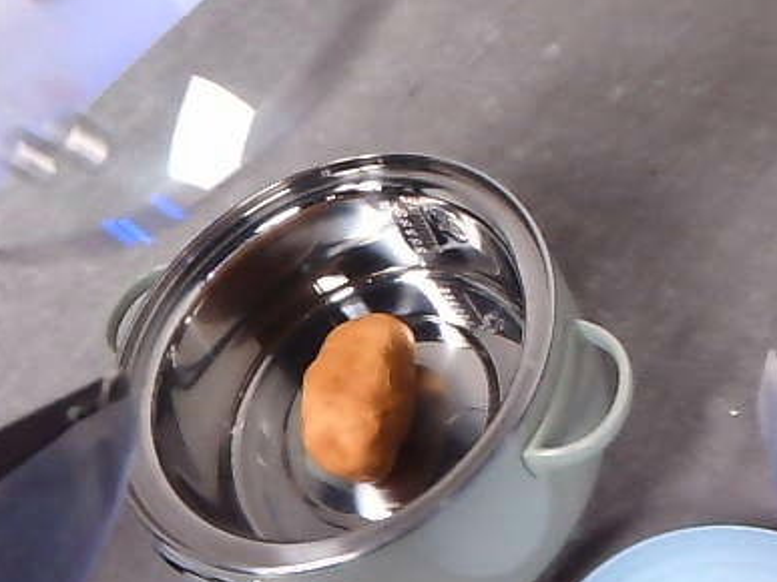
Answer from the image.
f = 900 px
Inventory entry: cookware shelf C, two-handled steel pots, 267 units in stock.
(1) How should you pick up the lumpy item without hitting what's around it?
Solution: Reach down from above, clear of the rim, and grip it gently across its narrower side.
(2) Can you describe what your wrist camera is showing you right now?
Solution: A two-handled pot with a shiny metal interior sits on a grey surface, and a single orange-brown, potato-like item lies inside it. Part of a light blue round object shows at the bottom right, and a dark, blurry shape enters from the left.
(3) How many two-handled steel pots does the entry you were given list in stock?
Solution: The entry lists 267 units in stock.
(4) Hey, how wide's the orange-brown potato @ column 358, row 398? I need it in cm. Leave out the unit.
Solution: 6.1
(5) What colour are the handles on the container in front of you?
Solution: Pale grey-green
